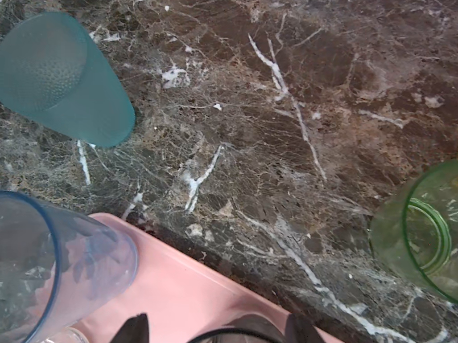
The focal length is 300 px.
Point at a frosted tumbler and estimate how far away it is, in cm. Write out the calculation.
Position in the image: (55, 81)
Endpoints: (46, 126), (90, 38)
Size in pixels = √((90 − 46)² + (126 − 38)²) = 98 px
Real size ≈ 7.1 cm
Depth = focal length × real size ÷ size in pixels = 300 × 7.1 ÷ 98 = 21.7 cm
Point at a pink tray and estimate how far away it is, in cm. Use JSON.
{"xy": [189, 300], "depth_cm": 27.4}
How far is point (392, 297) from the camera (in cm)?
25.7
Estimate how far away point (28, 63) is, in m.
0.23
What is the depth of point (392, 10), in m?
0.32
